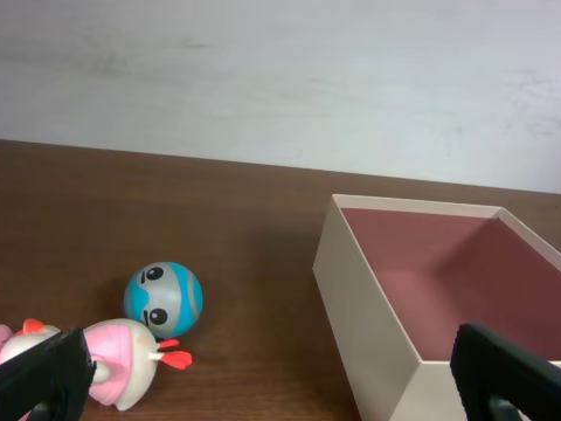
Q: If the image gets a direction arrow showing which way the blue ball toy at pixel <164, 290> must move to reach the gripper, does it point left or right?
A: Right
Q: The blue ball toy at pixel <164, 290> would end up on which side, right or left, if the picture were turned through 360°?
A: Left
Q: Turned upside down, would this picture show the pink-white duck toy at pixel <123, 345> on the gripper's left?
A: No
